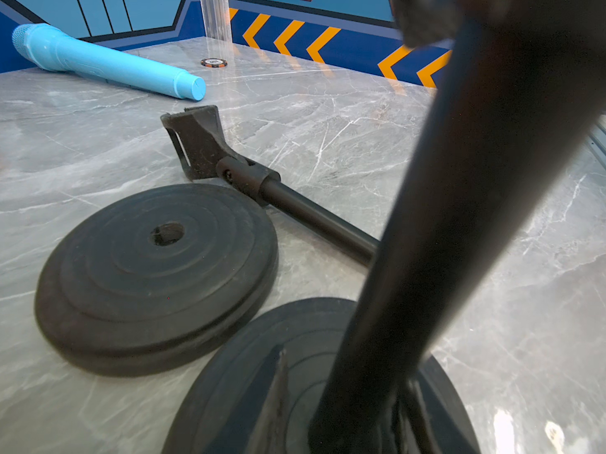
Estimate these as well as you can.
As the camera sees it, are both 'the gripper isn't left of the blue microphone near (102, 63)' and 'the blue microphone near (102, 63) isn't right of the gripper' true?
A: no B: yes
B
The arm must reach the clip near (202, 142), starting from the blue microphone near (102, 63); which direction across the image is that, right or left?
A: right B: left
A
